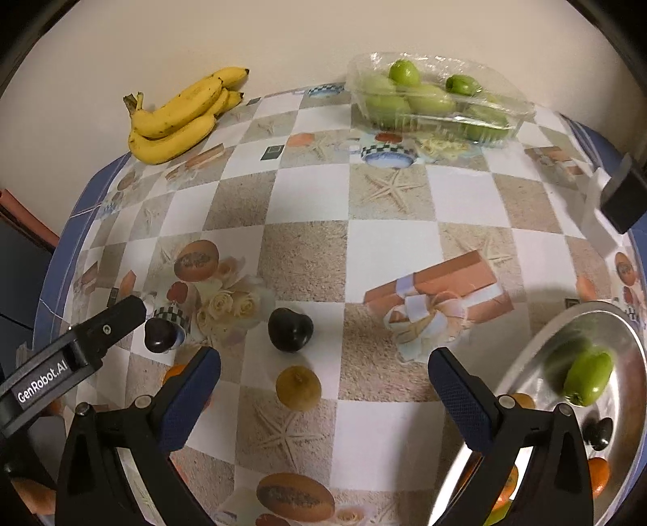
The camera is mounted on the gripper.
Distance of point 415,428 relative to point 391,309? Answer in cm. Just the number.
7.6
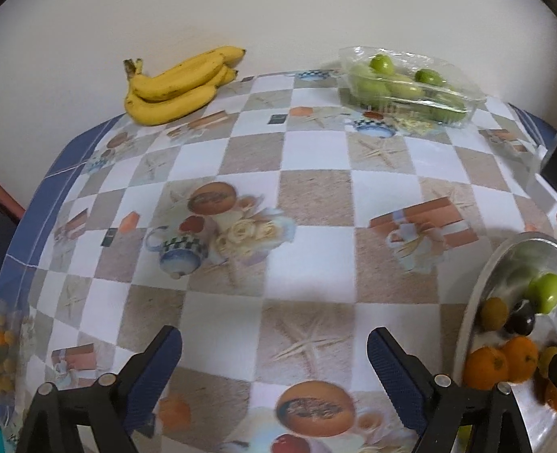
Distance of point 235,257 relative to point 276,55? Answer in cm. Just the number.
35.4
